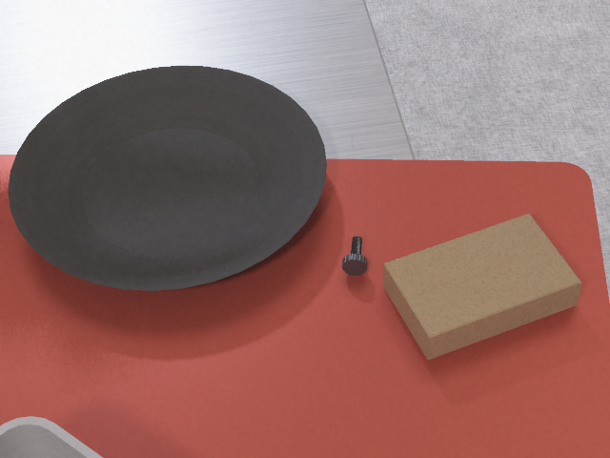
**Width of the box seen at <480, 285> please. Answer in inches. Round it.**
2

**Camera-to-box seen at <480, 285> range (inches)? Round it.**
25

**Give me the depth of the bolt seen at <355, 259>. Answer in inches. Round it.**
26

**What's the overall length of the box seen at <480, 285> (inches)? Round it.**
4

